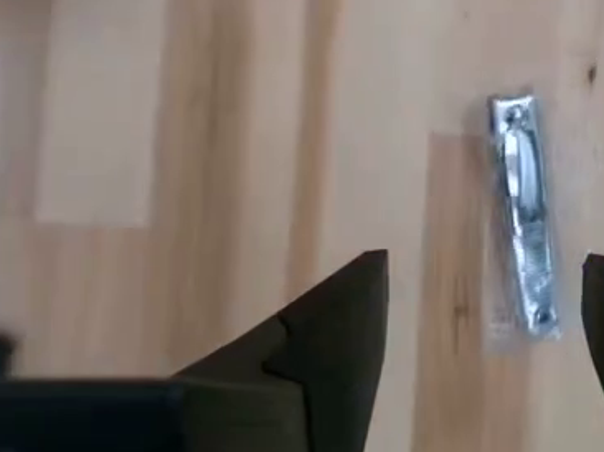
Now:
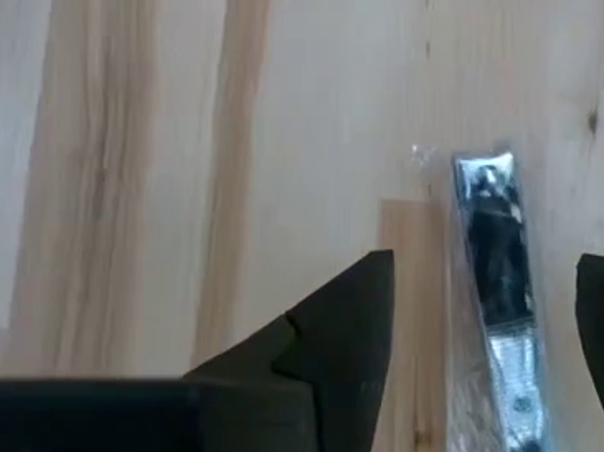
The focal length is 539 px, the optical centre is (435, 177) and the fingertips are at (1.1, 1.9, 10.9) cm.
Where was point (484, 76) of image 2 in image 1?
[511, 36]
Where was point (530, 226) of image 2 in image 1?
[544, 152]
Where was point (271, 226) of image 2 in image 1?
[348, 155]
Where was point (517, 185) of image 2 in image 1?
[536, 120]
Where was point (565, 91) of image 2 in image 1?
[572, 49]
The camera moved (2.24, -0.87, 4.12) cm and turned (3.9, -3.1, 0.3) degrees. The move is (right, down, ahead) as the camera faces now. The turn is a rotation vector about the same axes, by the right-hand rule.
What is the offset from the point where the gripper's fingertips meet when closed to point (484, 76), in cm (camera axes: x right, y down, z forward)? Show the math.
In image 1: (511, 36)
Lens distortion: small
Corrected for the turn = (511, 36) rotated by (-3.9, 3.1, -0.3) degrees = (539, 73)
Shift in x = 539 − 484 = 55 px
Pixels from centre = 539 − 435 = 104 px
Depth = (focal length × move right − pixels from centre × move ahead) ÷ shift = (539 × 2.24 − 104 × 4.12) ÷ 55 = (1207.36 − 428.48) ÷ 55 = 778.88 ÷ 55 = 14.2 cm
Right of the camera = (x − centre x) × depth ÷ focal length = (484 − 435) × 14.2 ÷ 539 = 1.3 cm
Down from the camera = (y − centre y) × depth ÷ focal length = (76 − 177) × 14.2 ÷ 539 = -2.7 cm
Offset = (right, down, depth) − fingertips = (1.3, -2.7, 14.2) − (1.1, 1.9, 10.9) = (0.2, -4.6, 3.3) cm
Between the fingers? no
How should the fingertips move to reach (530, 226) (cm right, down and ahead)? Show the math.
In image 1: (544, 152)
Lens distortion: small
Corrected for the turn = (544, 152) rotated by (-3.9, 3.1, -0.3) degrees = (575, 188)
Shift in x = 575 − 530 = 45 px
Pixels from centre = 575 − 435 = 140 px
Depth = (focal length × move right − pixels from centre × move ahead) ÷ shift = (539 × 2.24 − 140 × 4.12) ÷ 45 = (1207.36 − 576.8) ÷ 45 = 630.56 ÷ 45 = 14.0 cm
Right of the camera = (x − centre x) × depth ÷ focal length = (530 − 435) × 14.0 ÷ 539 = 2.5 cm
Down from the camera = (y − centre y) × depth ÷ focal length = (226 − 177) × 14.0 ÷ 539 = 1.3 cm
Offset = (right, down, depth) − fingertips = (2.5, 1.3, 14.0) − (1.1, 1.9, 10.9) = (1.4, -0.6, 3.1) cm
Between the fingers? no
